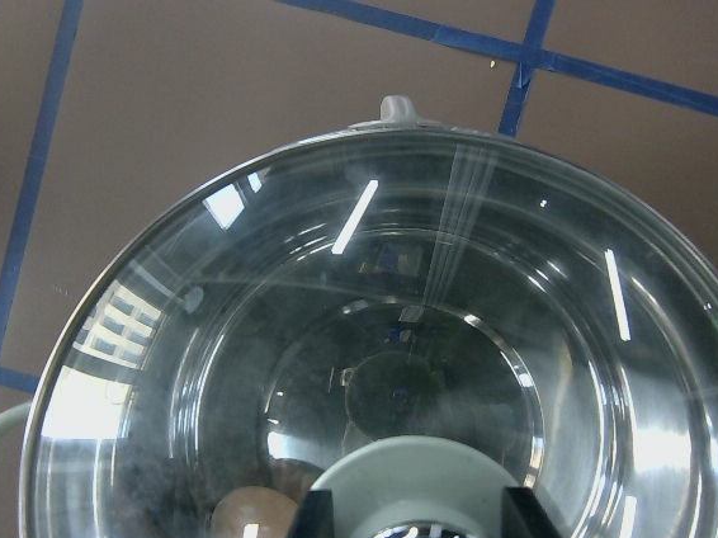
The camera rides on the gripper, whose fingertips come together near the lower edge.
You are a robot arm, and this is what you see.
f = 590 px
Operator: Check the distance from my fingertips to the tan egg located at x=254, y=517. A rough figure will do.
Robot: 11cm
